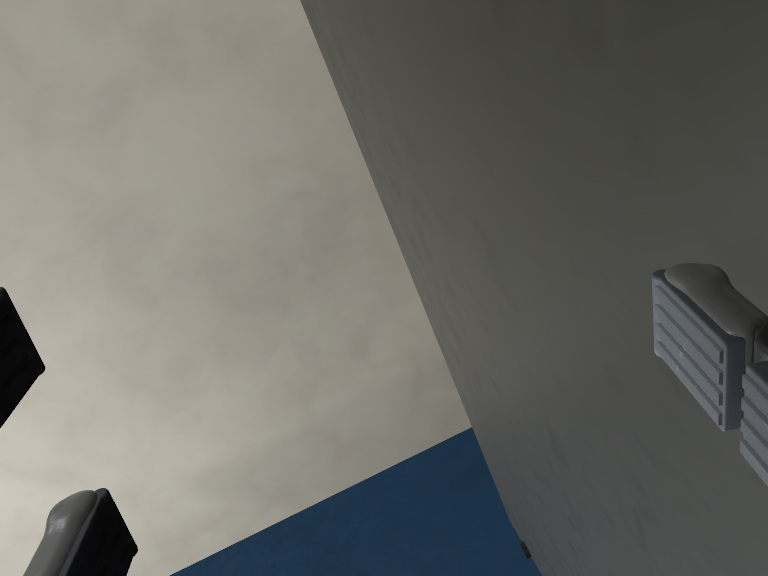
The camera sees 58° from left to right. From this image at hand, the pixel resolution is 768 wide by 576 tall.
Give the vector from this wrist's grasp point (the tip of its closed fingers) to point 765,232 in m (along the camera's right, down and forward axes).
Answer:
(0.131, -0.036, 0.076)

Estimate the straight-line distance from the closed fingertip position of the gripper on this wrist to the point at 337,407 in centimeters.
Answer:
370.2

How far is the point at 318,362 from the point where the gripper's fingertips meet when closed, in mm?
3533

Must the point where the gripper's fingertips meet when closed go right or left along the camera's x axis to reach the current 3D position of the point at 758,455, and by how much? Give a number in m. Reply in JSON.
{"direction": "right", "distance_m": 0.067}

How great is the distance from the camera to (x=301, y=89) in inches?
121.05

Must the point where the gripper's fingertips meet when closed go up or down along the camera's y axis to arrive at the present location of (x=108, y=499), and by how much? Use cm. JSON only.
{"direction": "down", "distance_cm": 3.1}

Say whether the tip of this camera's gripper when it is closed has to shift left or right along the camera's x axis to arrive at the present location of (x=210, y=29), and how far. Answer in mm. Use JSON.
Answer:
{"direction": "left", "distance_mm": 714}

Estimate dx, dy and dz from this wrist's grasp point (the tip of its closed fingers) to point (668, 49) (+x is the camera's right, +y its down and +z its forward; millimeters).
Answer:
(101, -99, 81)

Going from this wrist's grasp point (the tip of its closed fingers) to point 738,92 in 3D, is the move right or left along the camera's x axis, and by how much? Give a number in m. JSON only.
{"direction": "right", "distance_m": 0.113}

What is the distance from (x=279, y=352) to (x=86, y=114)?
4.701 ft

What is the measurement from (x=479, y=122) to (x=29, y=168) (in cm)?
293.1

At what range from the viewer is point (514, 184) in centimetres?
45.5

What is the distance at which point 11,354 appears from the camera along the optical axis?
136 millimetres

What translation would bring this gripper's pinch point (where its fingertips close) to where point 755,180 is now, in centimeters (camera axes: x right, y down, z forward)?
(12.4, -5.2, 6.9)

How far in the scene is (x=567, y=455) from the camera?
26.52 inches

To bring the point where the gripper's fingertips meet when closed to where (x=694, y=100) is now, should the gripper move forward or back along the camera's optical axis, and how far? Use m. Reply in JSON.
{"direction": "forward", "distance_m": 0.080}

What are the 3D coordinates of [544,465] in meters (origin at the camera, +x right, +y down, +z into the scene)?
(0.189, 0.209, 0.819)

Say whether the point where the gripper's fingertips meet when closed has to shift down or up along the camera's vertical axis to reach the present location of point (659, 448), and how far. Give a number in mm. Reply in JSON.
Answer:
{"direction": "down", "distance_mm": 78}

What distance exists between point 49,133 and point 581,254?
2.97m

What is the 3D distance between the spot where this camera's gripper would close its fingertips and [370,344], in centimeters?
354.5
